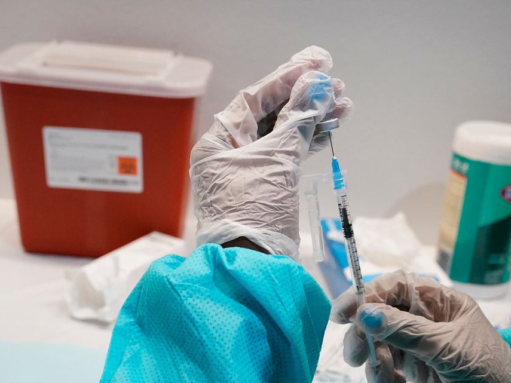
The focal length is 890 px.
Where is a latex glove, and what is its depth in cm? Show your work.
Position in the image: (268, 161)
Endpoints: (219, 242), (318, 48)
Span in pixels = sqrt((318 - 219)^2 + (242 - 48)^2) = 218 px
True span ≈ 15.9 cm
Depth = focal length * true span / span in pixels = 890 * 15.9 / 218 = 64.9 cm
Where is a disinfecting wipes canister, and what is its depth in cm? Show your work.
Position in the image: (485, 205)
Endpoints: (473, 296), (497, 122)
Span in pixels = sqrt((497 - 473)^2 + (296 - 122)^2) = 176 px
True span ≈ 18.9 cm
Depth = focal length * true span / span in pixels = 890 * 18.9 / 176 = 95.6 cm
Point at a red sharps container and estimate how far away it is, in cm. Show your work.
Position in the image: (97, 141)
Endpoints: (91, 255), (101, 45)
Span in pixels = sqrt((101 - 91)^2 + (255 - 45)^2) = 210 px
True span ≈ 21.7 cm
Depth = focal length * true span / span in pixels = 890 * 21.7 / 210 = 92.0 cm
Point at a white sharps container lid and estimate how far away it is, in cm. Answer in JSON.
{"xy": [103, 69], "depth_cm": 91.4}
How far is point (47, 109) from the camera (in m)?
0.897
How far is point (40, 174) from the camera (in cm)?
93.3
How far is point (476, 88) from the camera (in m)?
1.015
